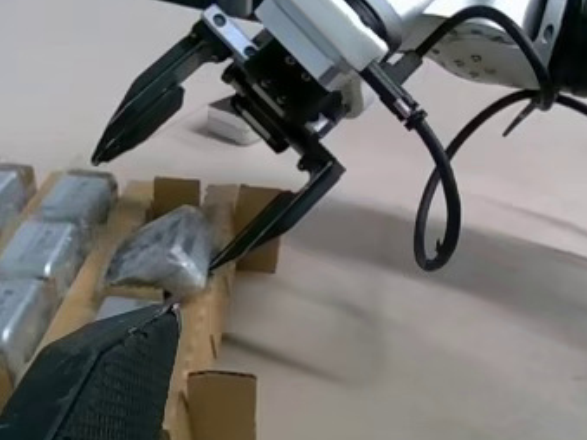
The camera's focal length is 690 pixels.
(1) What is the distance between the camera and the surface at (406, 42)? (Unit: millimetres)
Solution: From the viewpoint of this photo, the surface at (406, 42) is 326 millimetres away.
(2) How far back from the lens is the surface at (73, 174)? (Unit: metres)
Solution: Measured from the camera, the surface at (73, 174) is 0.356 metres away.
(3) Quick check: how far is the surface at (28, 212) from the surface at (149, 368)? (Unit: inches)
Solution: The surface at (28, 212) and the surface at (149, 368) sit about 10.8 inches from each other.
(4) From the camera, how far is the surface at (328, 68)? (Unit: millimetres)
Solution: Measured from the camera, the surface at (328, 68) is 290 millimetres away.
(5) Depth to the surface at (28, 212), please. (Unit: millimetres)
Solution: The surface at (28, 212) sits 342 millimetres from the camera.
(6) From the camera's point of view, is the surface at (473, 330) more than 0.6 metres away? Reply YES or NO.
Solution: NO
